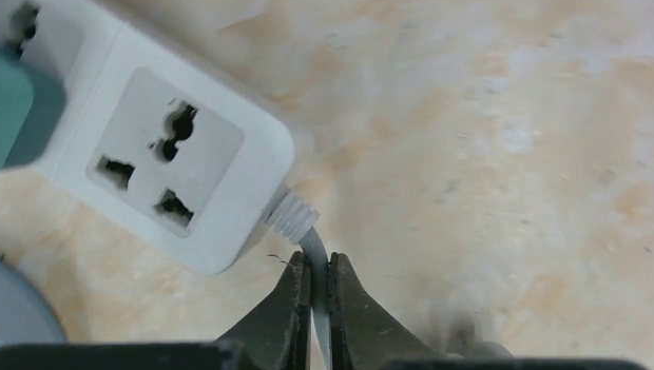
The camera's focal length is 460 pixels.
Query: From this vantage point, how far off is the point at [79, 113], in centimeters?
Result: About 11.8 cm
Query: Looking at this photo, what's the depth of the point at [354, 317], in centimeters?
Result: About 9.1 cm
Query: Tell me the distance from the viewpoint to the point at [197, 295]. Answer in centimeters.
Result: About 18.1 cm
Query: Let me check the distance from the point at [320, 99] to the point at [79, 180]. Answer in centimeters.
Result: About 8.4 cm
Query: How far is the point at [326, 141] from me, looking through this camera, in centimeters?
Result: About 17.0 cm
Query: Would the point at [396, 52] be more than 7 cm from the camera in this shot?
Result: Yes
